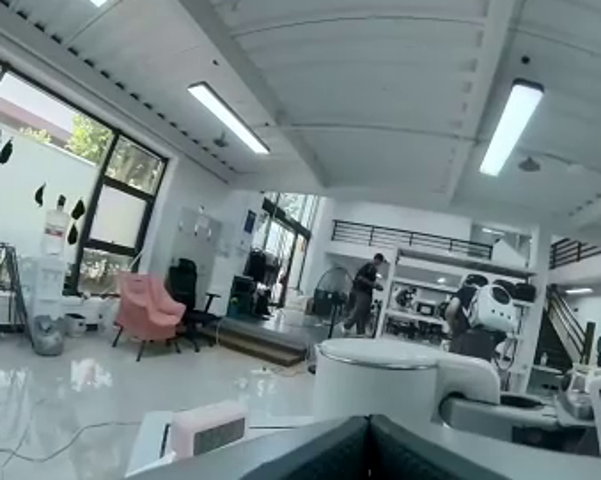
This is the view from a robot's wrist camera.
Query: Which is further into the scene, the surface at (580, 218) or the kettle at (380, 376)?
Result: the surface at (580, 218)
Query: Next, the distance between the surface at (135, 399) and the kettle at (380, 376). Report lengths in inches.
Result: 92.1 inches
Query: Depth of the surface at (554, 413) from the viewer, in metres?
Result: 0.118 metres
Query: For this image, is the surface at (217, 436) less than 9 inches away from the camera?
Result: no
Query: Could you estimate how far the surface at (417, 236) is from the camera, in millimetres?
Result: 4611 millimetres
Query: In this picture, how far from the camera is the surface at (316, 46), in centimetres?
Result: 193.5 centimetres
